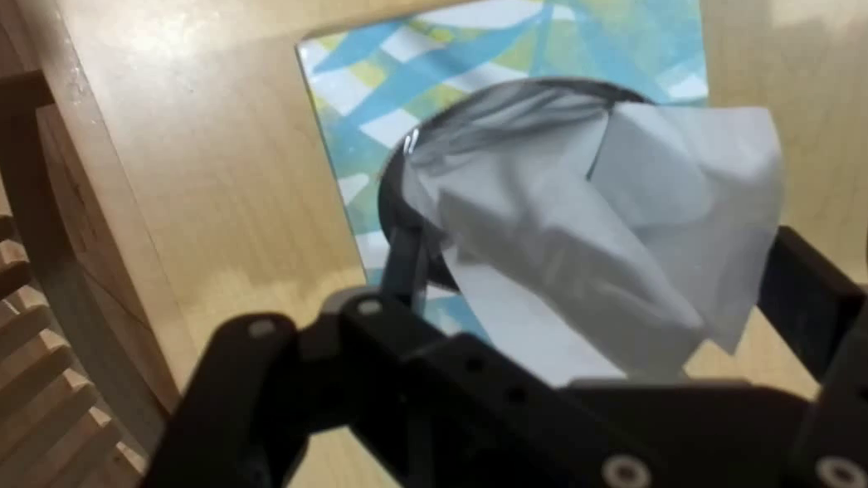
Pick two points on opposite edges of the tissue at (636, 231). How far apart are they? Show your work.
Physical span ≈ 8.5 cm
Opposite edges: (440, 231), (776, 231)
Span in pixels = 776 - 440 = 336 px
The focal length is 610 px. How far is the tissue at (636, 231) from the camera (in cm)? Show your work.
Depth = focal length * physical span / span in pixels = 610 * 8.5 / 336 = 15.4 cm
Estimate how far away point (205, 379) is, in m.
0.09
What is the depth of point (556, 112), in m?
0.17
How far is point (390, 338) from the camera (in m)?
0.10
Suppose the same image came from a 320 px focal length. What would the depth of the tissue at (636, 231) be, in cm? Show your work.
Depth = focal length * physical span / span in pixels = 320 * 8.5 / 336 = 8.1 cm
